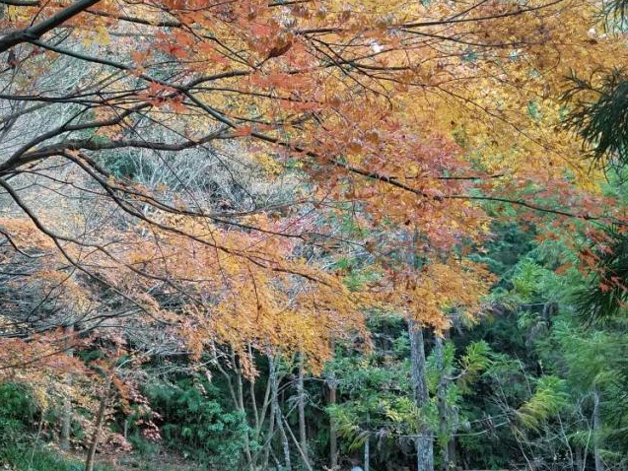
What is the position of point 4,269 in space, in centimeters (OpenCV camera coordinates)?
(-347, 38, 762)

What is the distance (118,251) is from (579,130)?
13.9ft

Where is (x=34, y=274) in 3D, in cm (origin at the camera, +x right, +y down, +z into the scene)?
(-274, 38, 667)

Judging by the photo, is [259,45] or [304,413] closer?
[259,45]

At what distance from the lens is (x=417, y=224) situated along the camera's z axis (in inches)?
147

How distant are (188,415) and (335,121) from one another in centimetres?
1368

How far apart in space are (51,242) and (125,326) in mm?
2606

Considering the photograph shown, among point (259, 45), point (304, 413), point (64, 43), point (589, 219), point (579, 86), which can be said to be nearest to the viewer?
point (259, 45)

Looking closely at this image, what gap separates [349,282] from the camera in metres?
6.40

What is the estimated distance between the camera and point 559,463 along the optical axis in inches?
425

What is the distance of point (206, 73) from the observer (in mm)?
3981

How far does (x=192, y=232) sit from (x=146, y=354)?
367cm

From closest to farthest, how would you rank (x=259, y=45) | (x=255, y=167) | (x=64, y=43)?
(x=259, y=45)
(x=64, y=43)
(x=255, y=167)

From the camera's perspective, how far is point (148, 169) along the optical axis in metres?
12.3

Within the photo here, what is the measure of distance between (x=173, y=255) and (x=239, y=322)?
773 millimetres

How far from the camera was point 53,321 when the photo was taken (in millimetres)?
7255

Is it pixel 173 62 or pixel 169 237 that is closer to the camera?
pixel 173 62

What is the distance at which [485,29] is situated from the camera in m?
3.54

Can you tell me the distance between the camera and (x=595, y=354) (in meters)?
8.04

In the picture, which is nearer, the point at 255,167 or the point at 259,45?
the point at 259,45

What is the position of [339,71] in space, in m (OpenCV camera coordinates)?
(0.13, -0.87, 3.74)

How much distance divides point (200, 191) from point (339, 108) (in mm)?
7194

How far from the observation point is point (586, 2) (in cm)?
384
